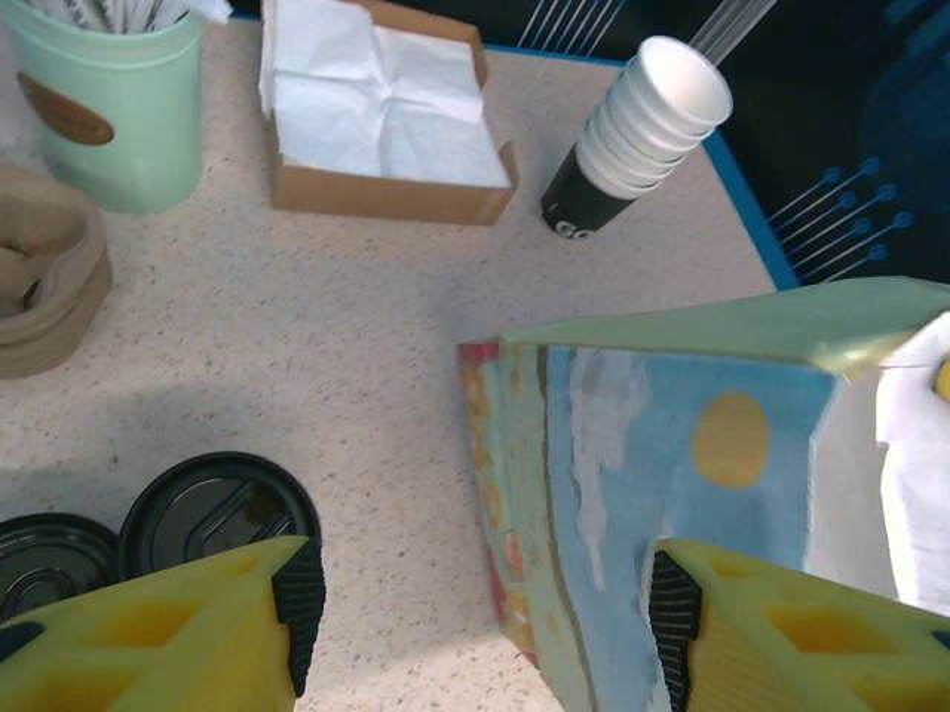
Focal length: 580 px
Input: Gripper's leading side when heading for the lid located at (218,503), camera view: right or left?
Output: Left.
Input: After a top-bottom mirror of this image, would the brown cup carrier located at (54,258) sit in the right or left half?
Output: Left.
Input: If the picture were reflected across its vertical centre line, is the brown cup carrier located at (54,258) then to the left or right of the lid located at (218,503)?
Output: Right.
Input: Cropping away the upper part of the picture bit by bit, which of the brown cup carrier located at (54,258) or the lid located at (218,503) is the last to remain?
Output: The lid.
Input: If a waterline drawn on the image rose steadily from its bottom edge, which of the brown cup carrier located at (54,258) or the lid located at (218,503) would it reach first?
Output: The lid.
